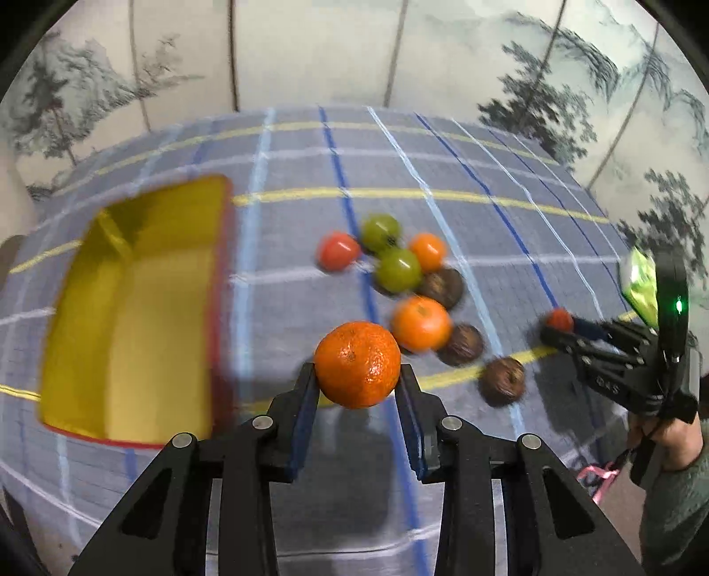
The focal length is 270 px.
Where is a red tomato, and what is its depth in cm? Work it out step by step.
Pixel: (338, 248)
Opposite edges: (319, 265), (353, 238)
Apparent size = √((353 − 319)² + (265 − 238)²) = 43 px
Physical size ≈ 3.5 cm
Distance from the camera = focal length × physical size / apparent size = 270 × 3.5 / 43 = 22.0 cm
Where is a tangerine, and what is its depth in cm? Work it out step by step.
Pixel: (358, 359)
Opposite edges: (353, 321), (362, 407)
Apparent size = √((362 − 353)² + (407 − 321)²) = 86 px
Physical size ≈ 3.6 cm
Distance from the camera = focal length × physical size / apparent size = 270 × 3.6 / 86 = 11.3 cm
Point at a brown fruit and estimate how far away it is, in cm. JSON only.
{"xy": [503, 376], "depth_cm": 17.4}
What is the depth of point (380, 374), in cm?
10.4
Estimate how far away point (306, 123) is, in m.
0.403
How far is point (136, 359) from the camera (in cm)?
16.6
